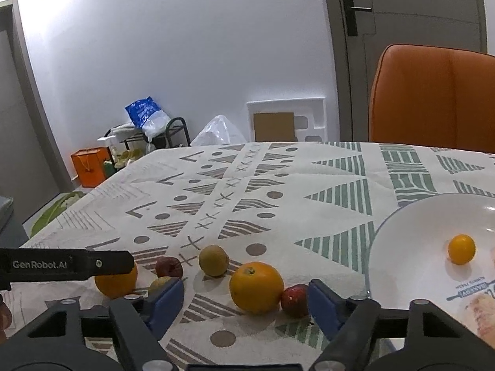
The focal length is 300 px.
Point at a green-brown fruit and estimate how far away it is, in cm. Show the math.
Pixel: (213, 261)
Opposite edges: (213, 245), (213, 277)
Size in pixels = 277 − 245 = 32 px
True size ≈ 2.8 cm
Distance from the camera = focal length × true size ÷ size in pixels = 300 × 2.8 ÷ 32 = 26.2 cm
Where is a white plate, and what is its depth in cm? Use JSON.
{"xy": [393, 228], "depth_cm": 20.8}
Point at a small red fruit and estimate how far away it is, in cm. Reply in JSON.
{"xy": [295, 299], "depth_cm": 19.0}
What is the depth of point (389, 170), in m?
0.340
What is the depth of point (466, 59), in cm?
49.6
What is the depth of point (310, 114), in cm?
157.4
